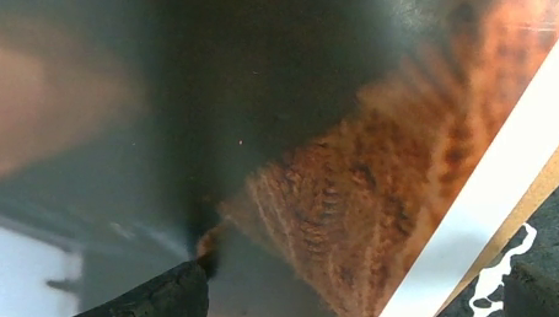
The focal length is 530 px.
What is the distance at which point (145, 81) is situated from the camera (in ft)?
0.412

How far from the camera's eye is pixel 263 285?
0.511 feet

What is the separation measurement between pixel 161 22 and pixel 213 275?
0.071m

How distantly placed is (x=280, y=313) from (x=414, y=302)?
1.63 inches

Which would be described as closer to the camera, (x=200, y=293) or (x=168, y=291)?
(x=168, y=291)

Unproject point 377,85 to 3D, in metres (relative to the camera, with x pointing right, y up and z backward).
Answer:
(0.023, 0.017, -0.123)

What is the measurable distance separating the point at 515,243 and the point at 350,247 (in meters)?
0.050

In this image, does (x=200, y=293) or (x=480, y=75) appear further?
(x=200, y=293)

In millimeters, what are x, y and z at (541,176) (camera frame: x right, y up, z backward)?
(69, -4, -132)

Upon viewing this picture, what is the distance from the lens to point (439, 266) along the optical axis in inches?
5.84

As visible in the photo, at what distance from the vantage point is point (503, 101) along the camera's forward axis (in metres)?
0.122

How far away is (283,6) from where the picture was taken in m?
0.116

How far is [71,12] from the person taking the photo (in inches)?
4.69

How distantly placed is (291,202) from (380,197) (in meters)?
0.023

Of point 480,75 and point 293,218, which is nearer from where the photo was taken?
point 480,75

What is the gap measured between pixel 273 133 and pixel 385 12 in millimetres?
38

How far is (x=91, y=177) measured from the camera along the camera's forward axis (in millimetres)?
139

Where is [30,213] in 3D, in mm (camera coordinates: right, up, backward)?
(-63, -14, -145)

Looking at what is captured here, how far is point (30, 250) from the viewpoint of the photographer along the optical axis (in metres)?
0.151

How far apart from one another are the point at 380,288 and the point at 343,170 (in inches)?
1.68

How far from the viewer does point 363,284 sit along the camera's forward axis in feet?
0.504
